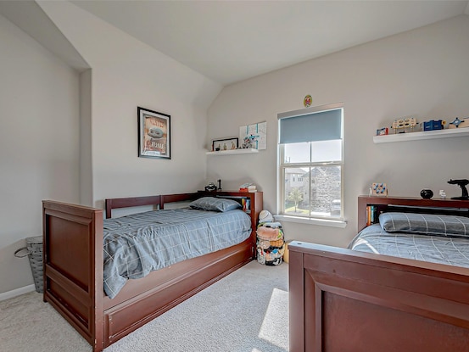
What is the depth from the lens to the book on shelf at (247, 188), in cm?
346.9
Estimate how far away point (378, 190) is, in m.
2.551
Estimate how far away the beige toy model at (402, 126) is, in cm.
240.2
